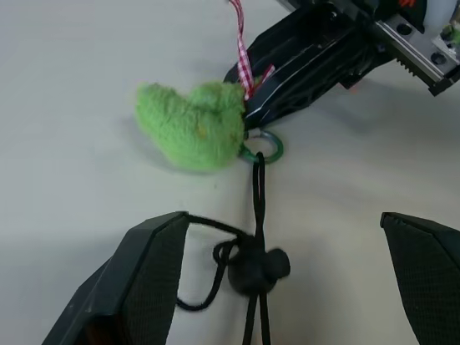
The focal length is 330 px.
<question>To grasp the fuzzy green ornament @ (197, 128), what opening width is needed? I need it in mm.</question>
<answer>44</answer>
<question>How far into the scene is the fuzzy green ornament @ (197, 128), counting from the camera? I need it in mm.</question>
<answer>134</answer>
